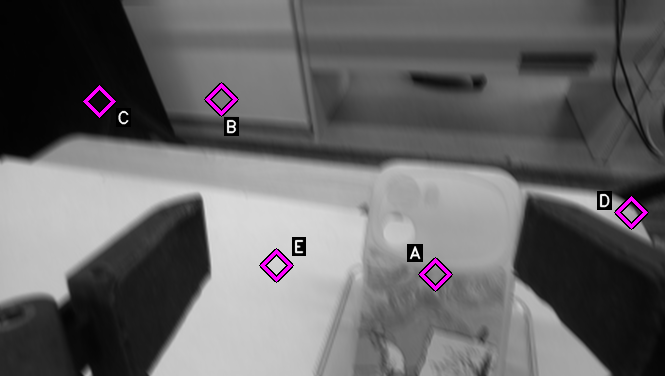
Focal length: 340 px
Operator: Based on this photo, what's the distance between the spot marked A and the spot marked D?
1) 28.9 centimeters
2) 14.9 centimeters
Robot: 1
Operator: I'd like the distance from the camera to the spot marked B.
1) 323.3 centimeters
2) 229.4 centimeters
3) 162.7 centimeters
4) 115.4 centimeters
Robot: 3
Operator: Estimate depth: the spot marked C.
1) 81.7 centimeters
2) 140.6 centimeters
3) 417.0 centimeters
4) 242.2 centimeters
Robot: 2
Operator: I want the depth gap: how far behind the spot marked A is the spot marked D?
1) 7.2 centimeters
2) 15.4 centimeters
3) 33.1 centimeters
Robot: 2
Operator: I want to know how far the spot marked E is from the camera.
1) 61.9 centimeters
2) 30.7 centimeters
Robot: 2
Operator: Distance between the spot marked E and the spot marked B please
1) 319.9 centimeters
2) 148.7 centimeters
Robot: 2
